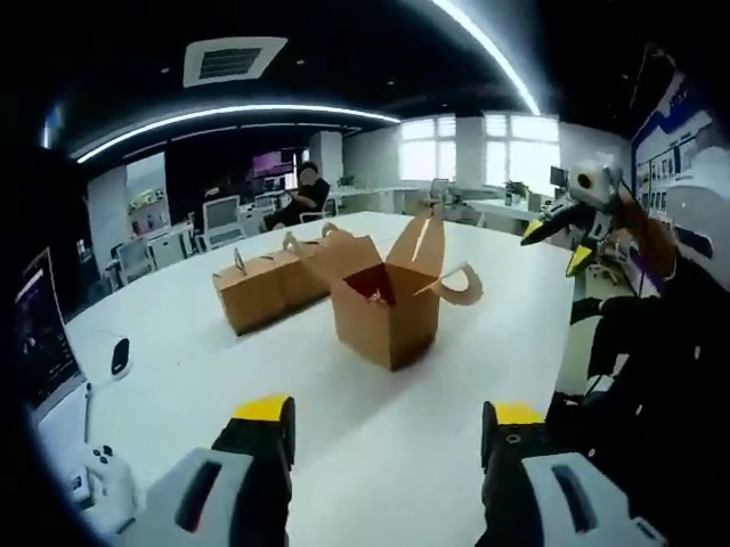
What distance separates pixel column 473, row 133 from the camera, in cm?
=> It's roughly 367.2 cm from the lens.
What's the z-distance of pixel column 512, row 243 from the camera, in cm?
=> The depth is 74.7 cm.
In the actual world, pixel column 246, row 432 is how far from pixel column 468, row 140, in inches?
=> 200.4 in or so.
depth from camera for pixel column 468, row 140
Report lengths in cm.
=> The camera is 380.5 cm from pixel column 468, row 140.
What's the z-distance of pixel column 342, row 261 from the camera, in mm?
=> Roughly 305 mm.
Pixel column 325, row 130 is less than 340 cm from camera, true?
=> Nope
